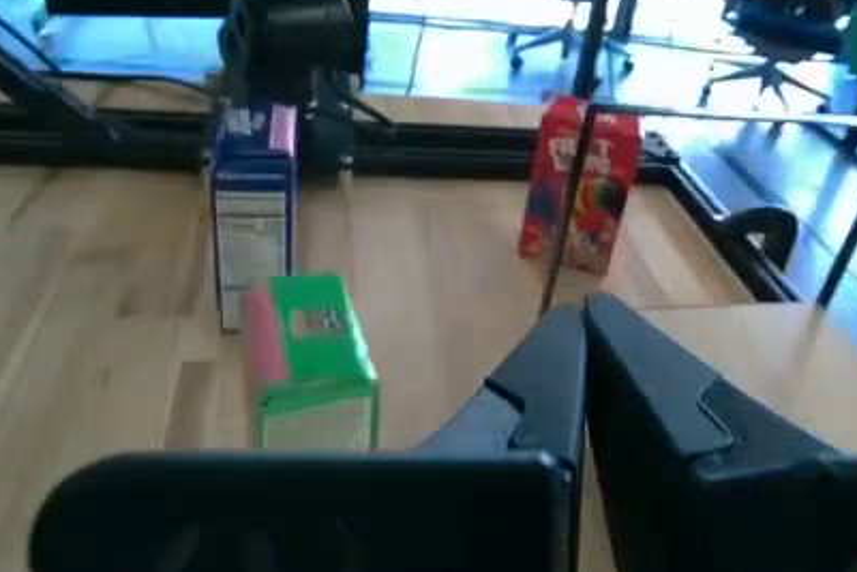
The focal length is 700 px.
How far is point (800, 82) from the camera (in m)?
3.664
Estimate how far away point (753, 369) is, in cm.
40.4
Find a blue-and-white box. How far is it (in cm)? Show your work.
Location: (253, 170)
Endpoints: (213, 217), (294, 217)
Size in the image = 294 − 213 = 81 px
Actual size ≈ 4.2 cm
Depth = focal length × actual size ÷ size in the image = 700 × 4.2 ÷ 81 = 36.3 cm
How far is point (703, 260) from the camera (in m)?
0.582
